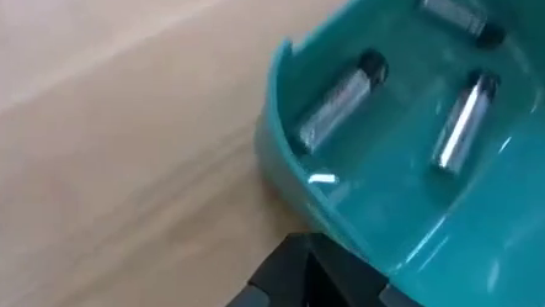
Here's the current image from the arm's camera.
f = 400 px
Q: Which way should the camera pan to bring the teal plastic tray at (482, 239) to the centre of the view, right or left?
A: Right
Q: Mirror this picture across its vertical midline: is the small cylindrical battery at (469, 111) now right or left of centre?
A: Left
